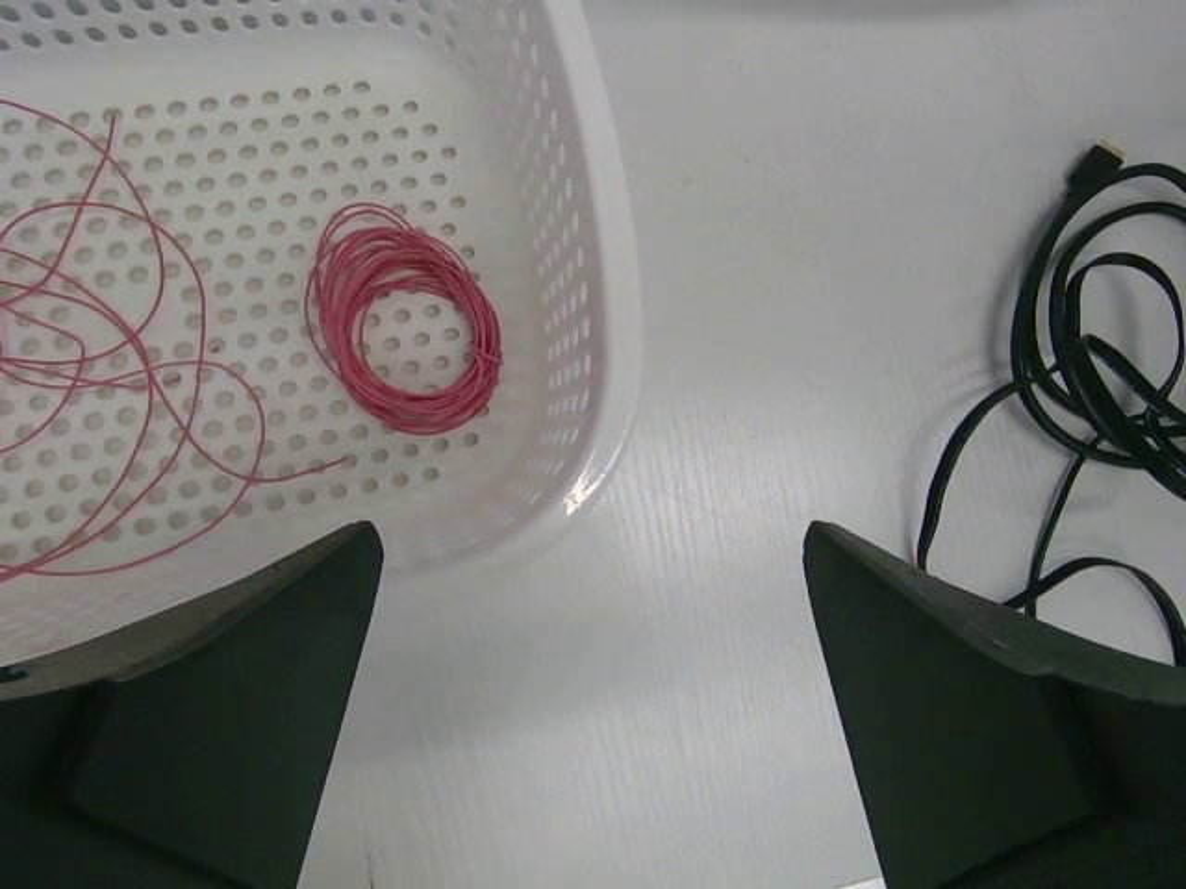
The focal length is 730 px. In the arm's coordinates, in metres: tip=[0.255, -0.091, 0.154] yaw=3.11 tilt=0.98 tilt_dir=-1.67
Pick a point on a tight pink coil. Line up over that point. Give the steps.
Tight pink coil: pixel (401, 319)
Going straight down, the gripper lands at: (570, 535)
Error right in the image ≈ -0.063 m
Error up in the image ≈ 0.084 m
Image right, in the arm's axes = (cos(yaw), sin(yaw)) = (cos(3.11), sin(3.11)) = (-1.000, 0.032)
Image up, in the arm's axes = (-sin(yaw), cos(yaw)) = (-0.032, -1.000)
Move = error right * image right + error up * image up = -0.063 * (-1.000, 0.032) + 0.084 * (-0.032, -1.000) = (0.060, -0.086) m
Goal = tip + move = (0.255, -0.091) + (0.060, -0.086) = (0.315, -0.177) m
Distance to move = sqrt(0.060^2 + (-0.086)^2) = 0.105 m
Lined up before the move (within 0.02 m)? 0.105 >= 0.02, so no
